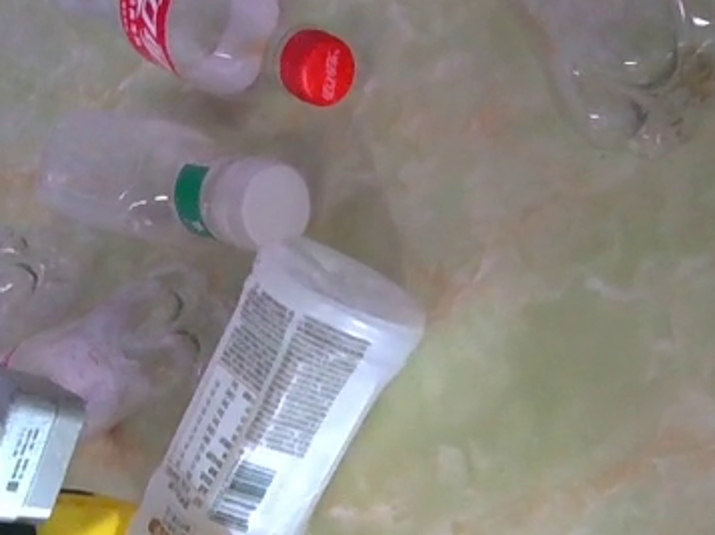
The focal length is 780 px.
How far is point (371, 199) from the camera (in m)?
0.347
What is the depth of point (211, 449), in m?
0.291
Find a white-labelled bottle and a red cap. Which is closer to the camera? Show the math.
White-labelled bottle: at (143, 177), depth ≈ 36.4 cm
Red cap: at (317, 61), depth ≈ 32.5 cm
Depths: 32.5 < 36.4
Answer: red cap
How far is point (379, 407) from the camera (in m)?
0.327
